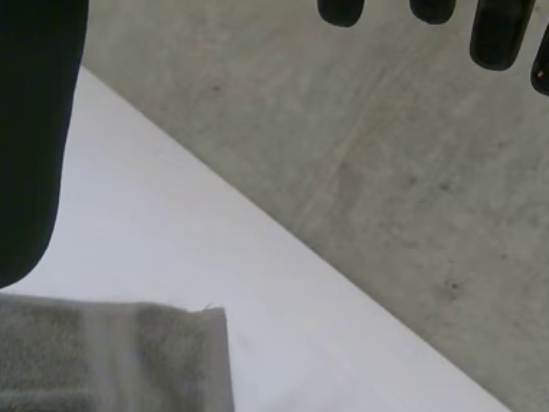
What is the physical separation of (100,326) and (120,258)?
0.11 m

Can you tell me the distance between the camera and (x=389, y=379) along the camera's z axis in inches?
22.62

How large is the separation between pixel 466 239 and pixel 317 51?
29.9 centimetres

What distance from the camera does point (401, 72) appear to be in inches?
26.29

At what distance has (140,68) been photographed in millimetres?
880

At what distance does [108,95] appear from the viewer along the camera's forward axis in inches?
34.36

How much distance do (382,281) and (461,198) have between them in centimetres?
14.4

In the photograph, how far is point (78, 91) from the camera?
2.735 feet

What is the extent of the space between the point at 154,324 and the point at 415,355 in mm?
321

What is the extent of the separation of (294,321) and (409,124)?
0.27 metres

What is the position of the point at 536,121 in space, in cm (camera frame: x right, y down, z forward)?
(28.3, -9.1, 59.2)

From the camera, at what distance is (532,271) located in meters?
0.61

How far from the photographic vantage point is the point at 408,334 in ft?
2.19

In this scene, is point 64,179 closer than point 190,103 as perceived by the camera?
Yes

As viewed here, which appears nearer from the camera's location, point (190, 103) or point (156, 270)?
point (156, 270)

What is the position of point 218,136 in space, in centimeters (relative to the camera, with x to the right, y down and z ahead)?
(-7.8, -9.8, 81.4)

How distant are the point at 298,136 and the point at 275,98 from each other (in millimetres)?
61

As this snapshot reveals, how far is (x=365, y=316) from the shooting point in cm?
65.4

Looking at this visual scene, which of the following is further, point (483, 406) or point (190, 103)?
point (190, 103)

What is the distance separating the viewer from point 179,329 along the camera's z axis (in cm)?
46.6

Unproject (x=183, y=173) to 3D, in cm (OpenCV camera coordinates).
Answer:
(-11.7, -4.2, 75.8)
